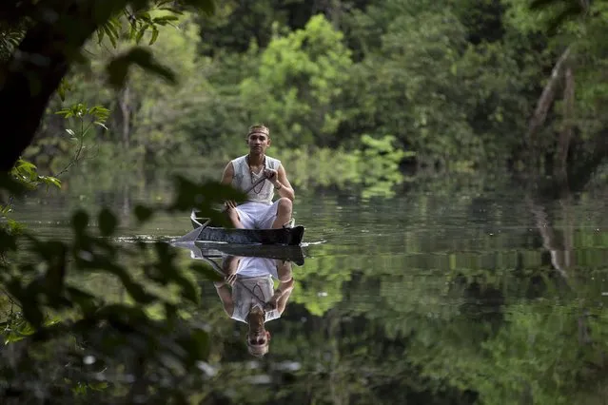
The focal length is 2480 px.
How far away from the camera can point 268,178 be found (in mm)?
26567

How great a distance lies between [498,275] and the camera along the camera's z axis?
826 inches

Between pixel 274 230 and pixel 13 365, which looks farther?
pixel 274 230

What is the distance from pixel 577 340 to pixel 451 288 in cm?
513

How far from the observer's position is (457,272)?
2142 cm

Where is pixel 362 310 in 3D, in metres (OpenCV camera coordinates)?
(0.40, 0.73, 16.84)

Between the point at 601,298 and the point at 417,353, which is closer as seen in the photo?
the point at 417,353

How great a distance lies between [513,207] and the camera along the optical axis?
132 ft

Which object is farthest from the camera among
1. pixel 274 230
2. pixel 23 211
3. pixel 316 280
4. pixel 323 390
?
pixel 23 211

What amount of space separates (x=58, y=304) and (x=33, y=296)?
0.26 feet

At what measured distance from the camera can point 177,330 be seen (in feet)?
25.6

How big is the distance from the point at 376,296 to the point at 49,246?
11.1m

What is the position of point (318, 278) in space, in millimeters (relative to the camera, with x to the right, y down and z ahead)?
(119, 628, 20580)

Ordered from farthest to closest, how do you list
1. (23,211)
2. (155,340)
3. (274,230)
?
1. (23,211)
2. (274,230)
3. (155,340)

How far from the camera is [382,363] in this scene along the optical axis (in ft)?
42.0

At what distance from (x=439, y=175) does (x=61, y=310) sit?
221ft

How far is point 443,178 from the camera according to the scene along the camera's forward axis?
6990cm

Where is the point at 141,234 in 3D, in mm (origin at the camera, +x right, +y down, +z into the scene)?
(-1874, 367, 28533)

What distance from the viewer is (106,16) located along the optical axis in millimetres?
6930

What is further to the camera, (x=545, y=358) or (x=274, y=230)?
(x=274, y=230)

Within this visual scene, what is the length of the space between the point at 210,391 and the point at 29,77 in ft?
13.3

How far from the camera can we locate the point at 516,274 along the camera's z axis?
2113 centimetres

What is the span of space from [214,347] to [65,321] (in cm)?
165
